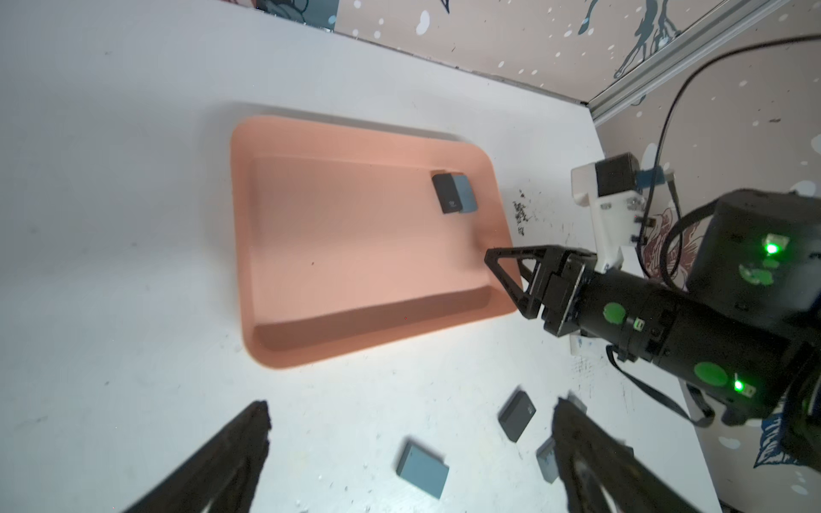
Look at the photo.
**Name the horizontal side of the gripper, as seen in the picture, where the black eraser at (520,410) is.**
right

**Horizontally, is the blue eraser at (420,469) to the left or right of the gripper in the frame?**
right

